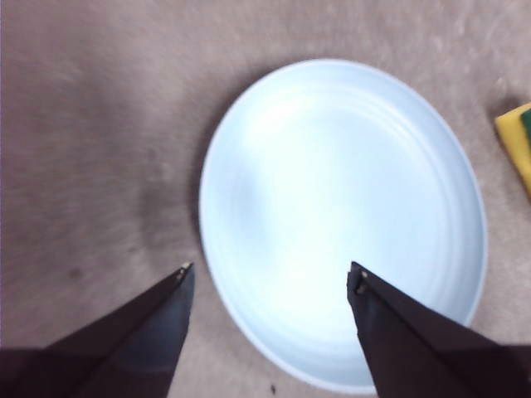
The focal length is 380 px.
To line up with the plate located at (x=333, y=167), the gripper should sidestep right.
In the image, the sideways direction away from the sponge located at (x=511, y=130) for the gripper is left.
